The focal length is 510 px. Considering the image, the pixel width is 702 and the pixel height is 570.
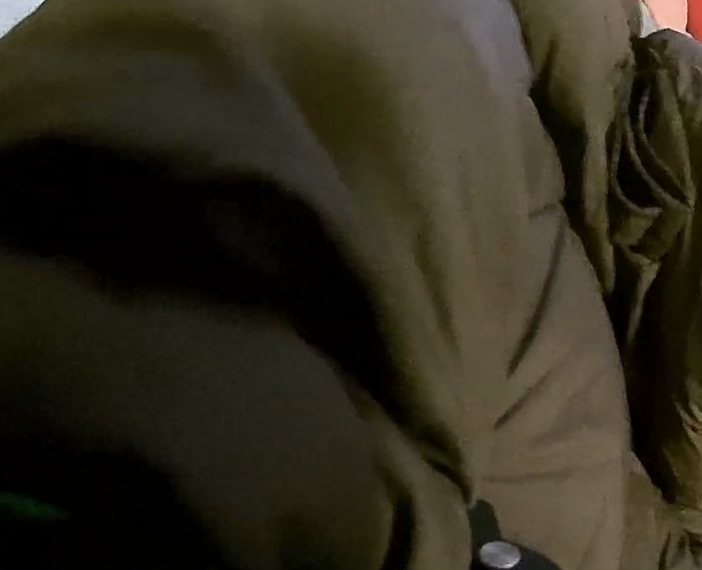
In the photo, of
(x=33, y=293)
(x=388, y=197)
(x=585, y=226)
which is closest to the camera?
(x=33, y=293)

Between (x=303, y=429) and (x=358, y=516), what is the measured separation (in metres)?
0.014

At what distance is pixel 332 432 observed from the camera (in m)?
0.063

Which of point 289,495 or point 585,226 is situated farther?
point 585,226

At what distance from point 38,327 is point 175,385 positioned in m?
0.019

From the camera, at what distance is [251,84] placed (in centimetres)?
6.5

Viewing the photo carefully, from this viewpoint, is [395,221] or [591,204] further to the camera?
[591,204]

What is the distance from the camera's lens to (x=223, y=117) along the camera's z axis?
0.202 ft

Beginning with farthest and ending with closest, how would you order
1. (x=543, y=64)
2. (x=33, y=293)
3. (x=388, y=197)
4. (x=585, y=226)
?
(x=585, y=226), (x=543, y=64), (x=388, y=197), (x=33, y=293)

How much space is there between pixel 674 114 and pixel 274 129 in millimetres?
243

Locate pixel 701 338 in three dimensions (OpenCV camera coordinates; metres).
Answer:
(0.159, 0.021, 0.191)

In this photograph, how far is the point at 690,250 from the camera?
0.199 meters

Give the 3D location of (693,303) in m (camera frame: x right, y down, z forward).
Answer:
(0.156, 0.006, 0.195)

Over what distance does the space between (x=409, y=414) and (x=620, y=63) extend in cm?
23.2

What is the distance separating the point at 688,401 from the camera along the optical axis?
0.655 feet

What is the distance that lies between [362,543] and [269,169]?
50mm

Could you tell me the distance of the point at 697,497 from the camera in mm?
237

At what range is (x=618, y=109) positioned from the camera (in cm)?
21.6

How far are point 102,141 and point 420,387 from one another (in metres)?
0.055

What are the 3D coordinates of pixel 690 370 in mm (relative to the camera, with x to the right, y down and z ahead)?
(158, 37, 196)

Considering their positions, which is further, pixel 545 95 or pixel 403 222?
pixel 545 95

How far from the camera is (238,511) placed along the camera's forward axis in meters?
0.056

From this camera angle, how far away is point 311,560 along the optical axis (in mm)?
60
